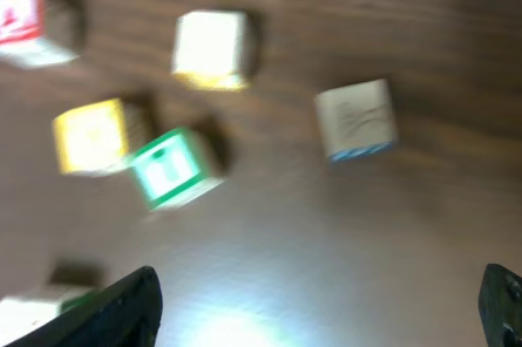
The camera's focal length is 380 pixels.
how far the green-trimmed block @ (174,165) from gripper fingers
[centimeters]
11.5 centimeters
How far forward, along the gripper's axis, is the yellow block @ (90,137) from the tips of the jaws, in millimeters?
102 millimeters
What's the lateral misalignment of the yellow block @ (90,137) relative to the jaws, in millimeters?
Left: 110 millimeters
